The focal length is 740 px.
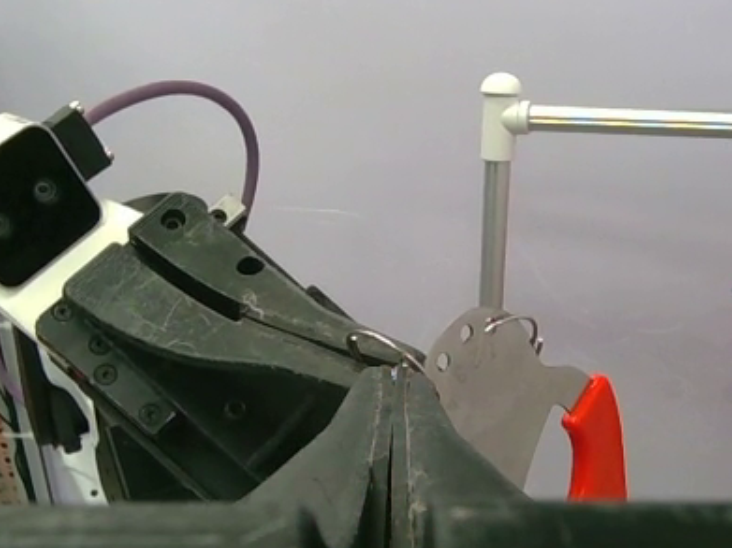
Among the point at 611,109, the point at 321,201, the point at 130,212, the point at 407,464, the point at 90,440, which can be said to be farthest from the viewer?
the point at 321,201

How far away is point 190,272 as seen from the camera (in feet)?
0.71

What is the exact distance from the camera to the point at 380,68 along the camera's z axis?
73.2 cm

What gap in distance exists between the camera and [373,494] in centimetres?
8.2

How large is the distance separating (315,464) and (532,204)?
69.4 cm

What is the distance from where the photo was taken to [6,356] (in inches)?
31.90

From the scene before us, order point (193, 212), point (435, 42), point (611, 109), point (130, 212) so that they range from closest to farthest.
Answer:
point (193, 212)
point (130, 212)
point (611, 109)
point (435, 42)

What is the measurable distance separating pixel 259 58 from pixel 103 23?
0.16 metres

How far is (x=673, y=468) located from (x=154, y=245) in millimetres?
770

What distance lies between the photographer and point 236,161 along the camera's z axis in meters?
0.76

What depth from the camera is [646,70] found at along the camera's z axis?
2.328 ft

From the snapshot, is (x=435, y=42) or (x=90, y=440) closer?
(x=90, y=440)

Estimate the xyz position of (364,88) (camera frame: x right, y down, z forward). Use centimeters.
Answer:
(-0.1, -18.4, 73.9)

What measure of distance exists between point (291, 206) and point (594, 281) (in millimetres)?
331

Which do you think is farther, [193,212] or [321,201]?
[321,201]

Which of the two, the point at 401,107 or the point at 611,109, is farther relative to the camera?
the point at 401,107

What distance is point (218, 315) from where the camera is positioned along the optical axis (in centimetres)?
20.3

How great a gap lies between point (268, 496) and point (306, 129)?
69.6cm

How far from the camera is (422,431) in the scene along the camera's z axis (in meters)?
0.10

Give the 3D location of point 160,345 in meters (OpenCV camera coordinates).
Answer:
(-0.055, 0.019, 0.200)

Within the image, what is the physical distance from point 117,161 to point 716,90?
0.61m

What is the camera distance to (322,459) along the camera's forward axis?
9.5 centimetres

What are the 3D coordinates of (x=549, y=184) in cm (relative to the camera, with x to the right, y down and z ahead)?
(18.9, -9.2, 74.9)
